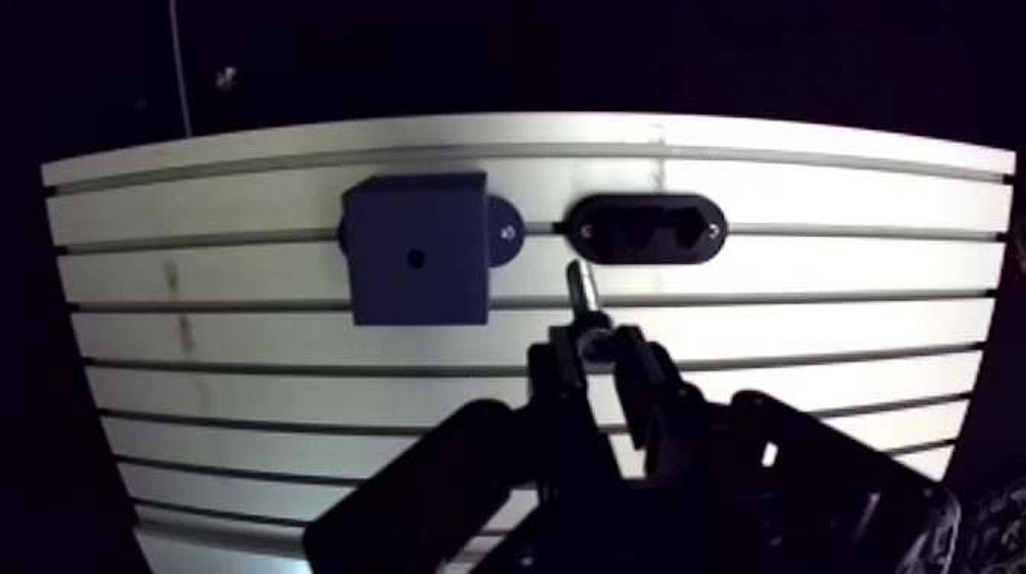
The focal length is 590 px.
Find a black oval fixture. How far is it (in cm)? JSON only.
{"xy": [648, 231], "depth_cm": 35.1}
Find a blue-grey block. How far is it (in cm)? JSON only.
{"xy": [412, 298], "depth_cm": 31.3}
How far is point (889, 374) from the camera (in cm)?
39.5
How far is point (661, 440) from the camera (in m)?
0.13
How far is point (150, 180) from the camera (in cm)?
37.1
